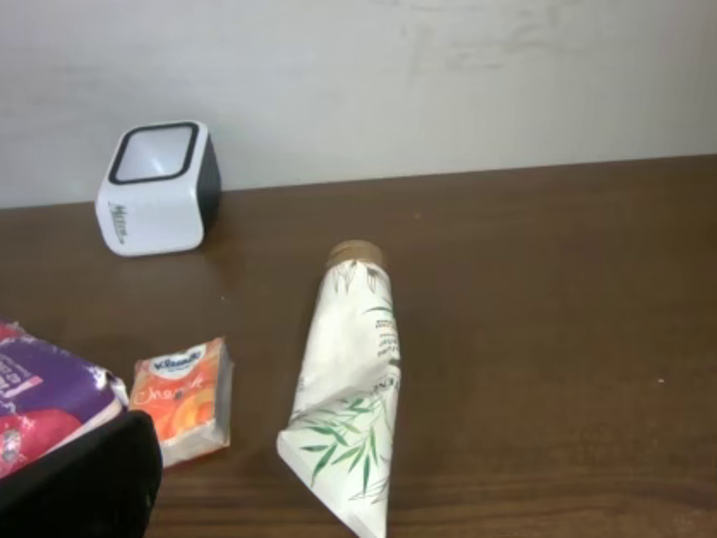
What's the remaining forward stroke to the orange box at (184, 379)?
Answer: 19.0cm
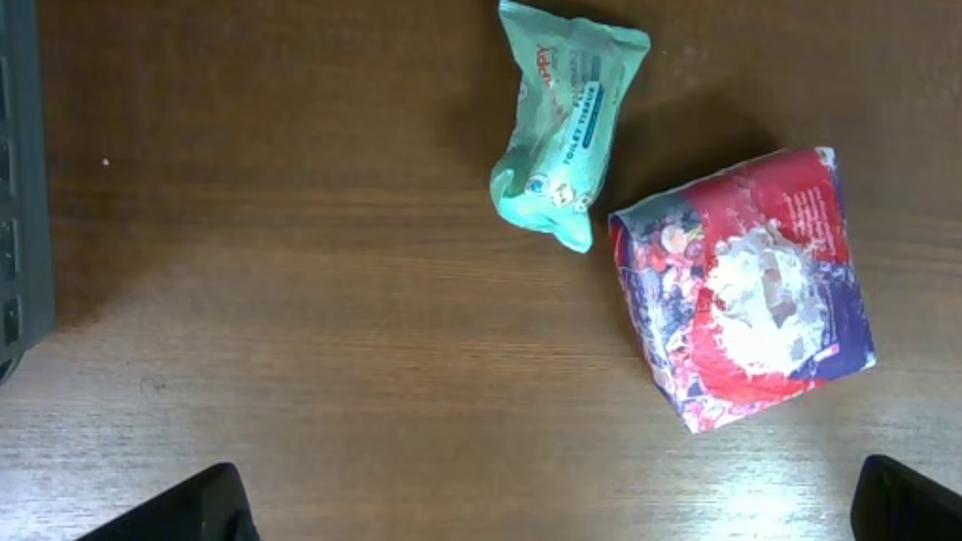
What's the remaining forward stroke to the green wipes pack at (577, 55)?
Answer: 26.0cm
